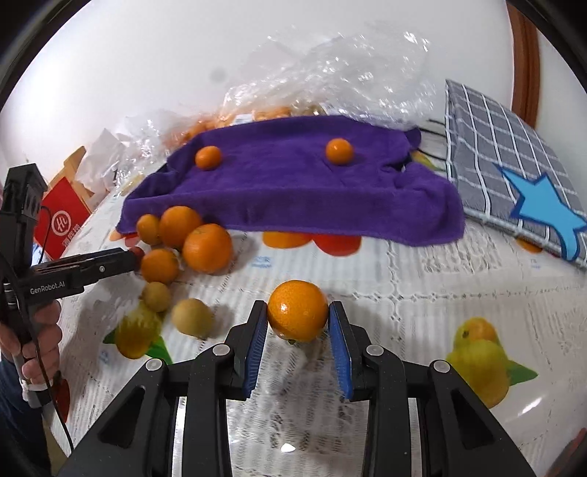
- How far is it from the spot at pixel (289, 153) over to the spot at pixel (131, 343)? In centimeters, please. Number only.
= 28.2
- Estimate depth: the spot at pixel (145, 93). In centimeters, please. Number only.
= 43.2
- How far does the spot at pixel (330, 240) lie from the point of view of this shot? In centimeters, please. Number only.
= 17.9
